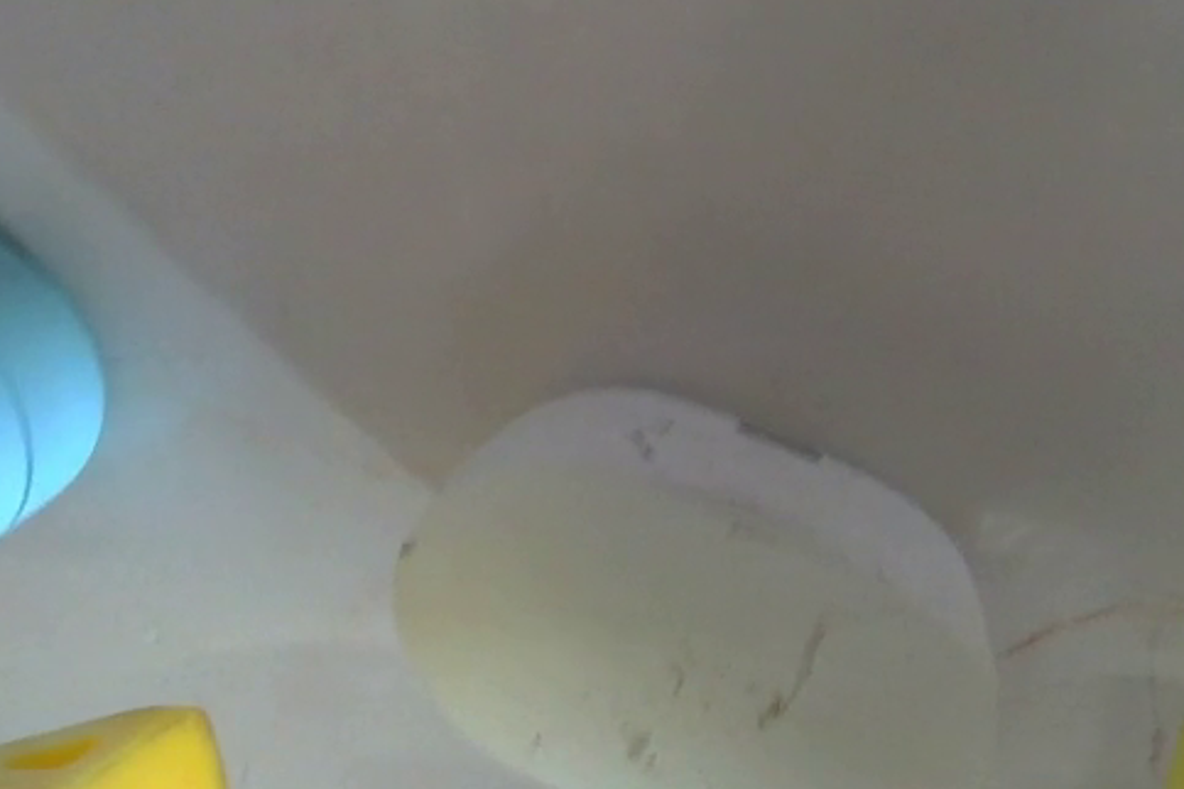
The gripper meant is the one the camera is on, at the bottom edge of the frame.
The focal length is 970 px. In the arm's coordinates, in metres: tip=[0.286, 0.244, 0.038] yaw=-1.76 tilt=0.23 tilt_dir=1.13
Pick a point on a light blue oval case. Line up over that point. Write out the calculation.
Light blue oval case: at (3, 378)
Going straight down, the gripper lands at: (700, 744)
Offset right in the image ≈ -0.079 m
Offset up in the image ≈ 0.031 m
Image right, in the arm's axes = (cos(yaw), sin(yaw)) = (cos(-1.76), sin(-1.76)) = (-0.188, -0.982)
Image up, in the arm's axes = (-sin(yaw), cos(yaw)) = (0.982, -0.188)
Move = offset right · image right + offset up · image up = -0.079 · (-0.188, -0.982) + 0.031 · (0.982, -0.188) = (0.045, 0.072) m
New position = tip + move = (0.286, 0.244) + (0.045, 0.072) = (0.331, 0.316) m
Distance to move = √(0.045² + 0.072²) = 0.085 m
Already lined up (within 0.02 m)? 0.085 ≥ 0.02, so no
